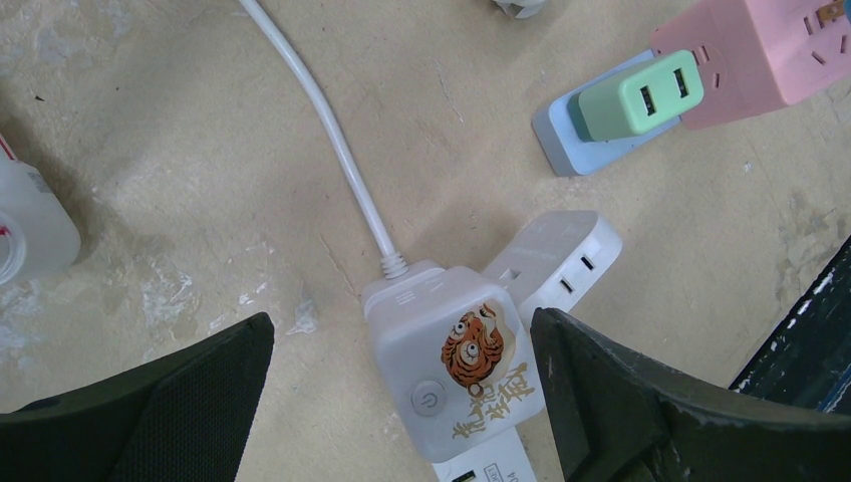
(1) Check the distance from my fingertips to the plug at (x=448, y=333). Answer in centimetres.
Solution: 1.8
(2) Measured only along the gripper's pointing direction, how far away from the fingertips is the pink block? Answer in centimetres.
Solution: 9.8
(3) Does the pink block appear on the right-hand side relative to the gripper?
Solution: yes
